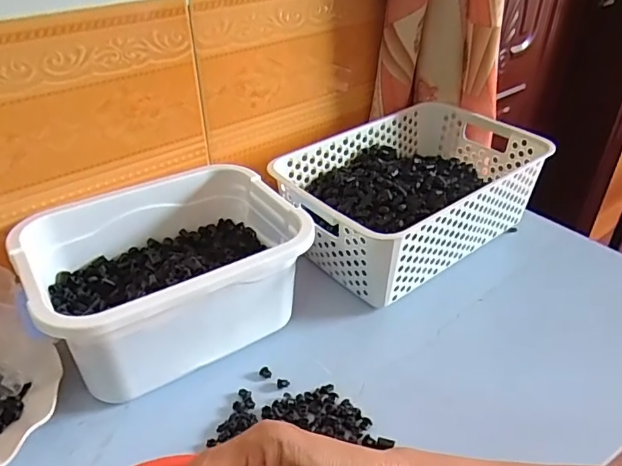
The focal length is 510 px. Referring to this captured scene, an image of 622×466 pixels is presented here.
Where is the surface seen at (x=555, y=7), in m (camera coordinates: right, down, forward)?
(0.571, -0.529, 1.192)

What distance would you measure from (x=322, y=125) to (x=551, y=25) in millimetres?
850

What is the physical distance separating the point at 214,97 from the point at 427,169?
270mm

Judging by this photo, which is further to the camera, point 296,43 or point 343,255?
point 296,43

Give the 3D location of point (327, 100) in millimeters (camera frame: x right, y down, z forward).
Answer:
(22, -175, 672)

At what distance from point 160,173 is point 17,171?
0.141 metres

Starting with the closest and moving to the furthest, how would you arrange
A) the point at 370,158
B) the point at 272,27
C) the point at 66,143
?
1. the point at 66,143
2. the point at 272,27
3. the point at 370,158

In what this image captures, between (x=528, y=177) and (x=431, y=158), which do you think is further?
(x=431, y=158)

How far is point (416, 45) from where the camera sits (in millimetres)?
651

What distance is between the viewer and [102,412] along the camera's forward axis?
1.473ft

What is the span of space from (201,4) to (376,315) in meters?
0.367

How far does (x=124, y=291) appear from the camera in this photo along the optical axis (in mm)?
513

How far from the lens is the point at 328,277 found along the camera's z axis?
0.596m

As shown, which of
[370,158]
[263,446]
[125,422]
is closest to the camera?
[263,446]

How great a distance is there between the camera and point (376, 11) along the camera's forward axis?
0.647 m

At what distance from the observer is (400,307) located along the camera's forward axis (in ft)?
1.829

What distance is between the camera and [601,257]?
610 millimetres

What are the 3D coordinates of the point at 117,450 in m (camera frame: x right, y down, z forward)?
(-0.161, 0.182, 0.425)

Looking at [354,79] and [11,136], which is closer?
[11,136]

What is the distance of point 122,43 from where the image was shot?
478mm

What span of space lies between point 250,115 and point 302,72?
0.284ft

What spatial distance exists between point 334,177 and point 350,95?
12.7 cm

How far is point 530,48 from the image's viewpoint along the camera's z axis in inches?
46.97
